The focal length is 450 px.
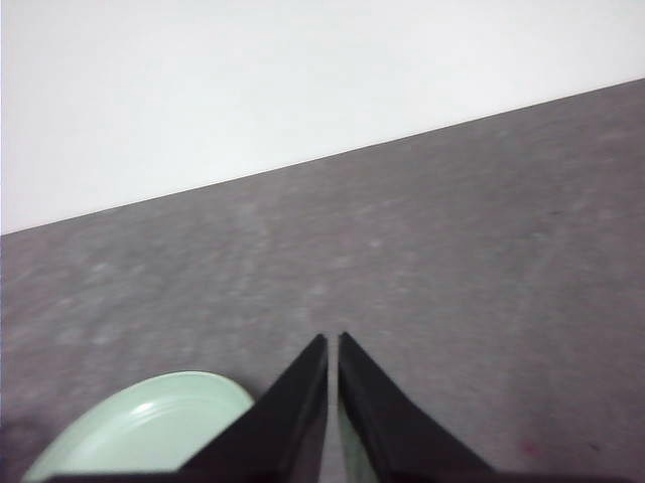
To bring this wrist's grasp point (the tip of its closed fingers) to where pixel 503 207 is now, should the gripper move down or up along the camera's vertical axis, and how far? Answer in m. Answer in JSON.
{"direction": "up", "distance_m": 0.065}

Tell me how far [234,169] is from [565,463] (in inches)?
25.13

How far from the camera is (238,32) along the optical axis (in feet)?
2.119

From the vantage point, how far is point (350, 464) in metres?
0.104

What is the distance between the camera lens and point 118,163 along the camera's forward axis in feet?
2.550

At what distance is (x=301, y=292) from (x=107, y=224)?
1.537 feet

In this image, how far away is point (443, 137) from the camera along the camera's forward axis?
2.244 ft

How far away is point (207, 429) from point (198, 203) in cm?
44.6

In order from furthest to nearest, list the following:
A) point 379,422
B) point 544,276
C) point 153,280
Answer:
point 153,280, point 544,276, point 379,422

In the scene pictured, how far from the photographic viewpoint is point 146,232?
70.5cm

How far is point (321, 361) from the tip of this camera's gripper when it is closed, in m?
0.019

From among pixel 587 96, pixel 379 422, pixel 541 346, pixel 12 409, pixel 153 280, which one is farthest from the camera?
pixel 587 96

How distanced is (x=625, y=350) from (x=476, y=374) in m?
0.102

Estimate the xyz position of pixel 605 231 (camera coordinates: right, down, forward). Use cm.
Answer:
(25.3, -0.8, 42.1)

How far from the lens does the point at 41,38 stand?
2.183 ft

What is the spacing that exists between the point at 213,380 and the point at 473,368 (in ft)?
0.680

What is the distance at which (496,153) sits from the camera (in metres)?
0.598

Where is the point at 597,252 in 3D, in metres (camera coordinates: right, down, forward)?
(0.234, 0.010, 0.402)

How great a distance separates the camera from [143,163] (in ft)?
2.542

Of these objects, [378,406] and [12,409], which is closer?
[378,406]

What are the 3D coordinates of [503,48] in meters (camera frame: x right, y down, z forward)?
(0.242, -0.269, 0.639)

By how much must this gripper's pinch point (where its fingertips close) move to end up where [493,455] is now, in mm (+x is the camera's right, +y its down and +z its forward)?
(101, 105, 163)

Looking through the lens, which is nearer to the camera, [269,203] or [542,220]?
[542,220]

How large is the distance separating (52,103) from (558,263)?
75.3 centimetres

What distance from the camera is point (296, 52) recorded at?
65.7 centimetres

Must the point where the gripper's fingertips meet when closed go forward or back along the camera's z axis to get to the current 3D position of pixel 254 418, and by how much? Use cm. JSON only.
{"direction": "back", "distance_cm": 4.3}

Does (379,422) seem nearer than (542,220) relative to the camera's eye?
Yes
